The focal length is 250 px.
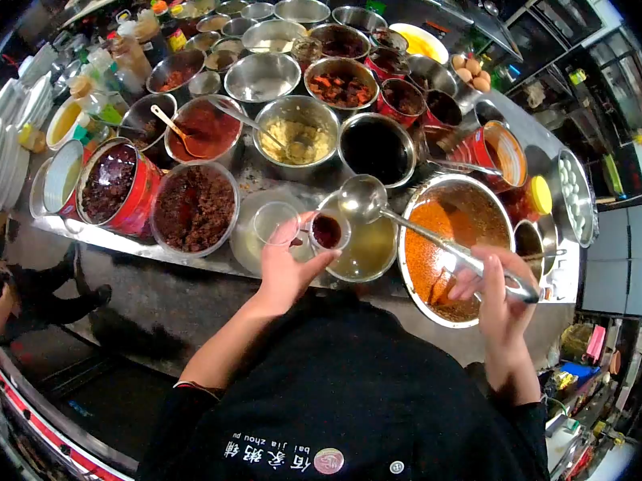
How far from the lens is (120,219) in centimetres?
31.6

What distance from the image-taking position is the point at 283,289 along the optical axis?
0.303 m

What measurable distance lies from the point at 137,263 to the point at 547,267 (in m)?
2.046

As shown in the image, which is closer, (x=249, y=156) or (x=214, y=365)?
(x=214, y=365)

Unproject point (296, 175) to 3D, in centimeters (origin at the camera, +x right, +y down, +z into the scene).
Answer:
(-5.1, -13.8, 50.6)

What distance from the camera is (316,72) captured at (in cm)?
46.6

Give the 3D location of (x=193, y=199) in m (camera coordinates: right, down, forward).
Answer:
(-0.220, -0.072, 0.384)

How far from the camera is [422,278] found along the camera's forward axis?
19.15 inches

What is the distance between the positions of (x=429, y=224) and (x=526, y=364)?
36.3 cm

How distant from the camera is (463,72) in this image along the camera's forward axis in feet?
1.635

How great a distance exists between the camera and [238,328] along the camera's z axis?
0.998 ft

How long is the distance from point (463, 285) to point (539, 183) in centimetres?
47.0

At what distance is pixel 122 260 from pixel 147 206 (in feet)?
4.195

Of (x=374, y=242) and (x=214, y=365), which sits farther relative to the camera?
(x=374, y=242)

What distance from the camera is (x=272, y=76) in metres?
0.451

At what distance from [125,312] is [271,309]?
1.588 m

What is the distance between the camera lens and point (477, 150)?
0.429 meters

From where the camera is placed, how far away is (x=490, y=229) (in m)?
0.481

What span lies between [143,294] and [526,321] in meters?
1.712

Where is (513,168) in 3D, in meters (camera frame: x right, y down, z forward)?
(0.479, -0.181, 0.456)
